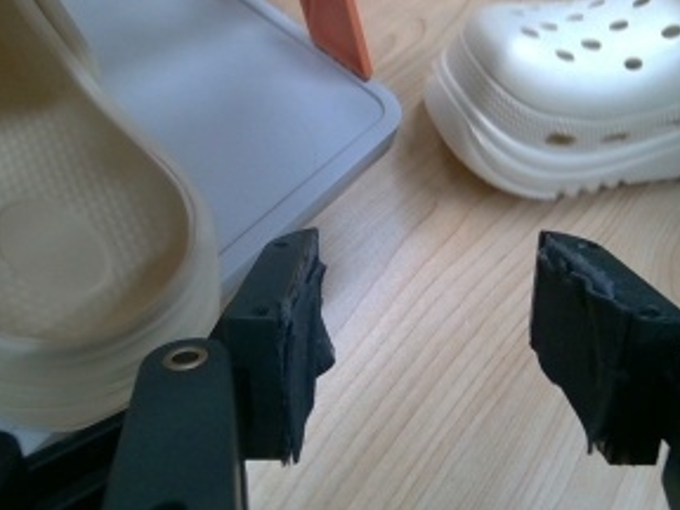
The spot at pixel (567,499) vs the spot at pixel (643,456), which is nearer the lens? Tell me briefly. Looks like the spot at pixel (643,456).
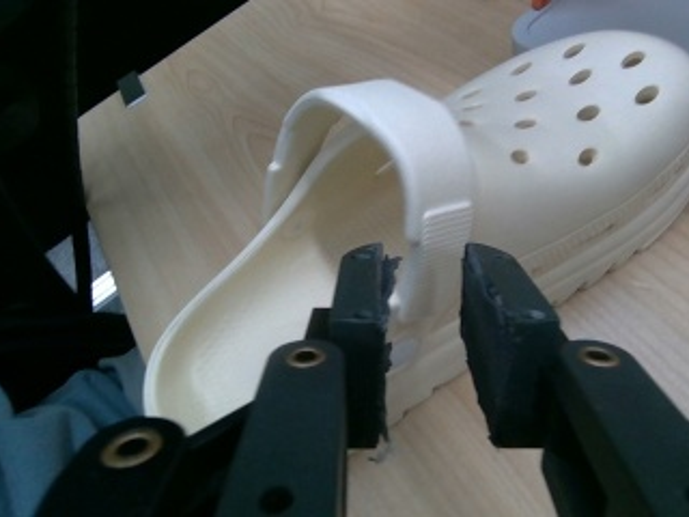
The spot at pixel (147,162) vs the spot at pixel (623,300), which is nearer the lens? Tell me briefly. Looks like the spot at pixel (623,300).
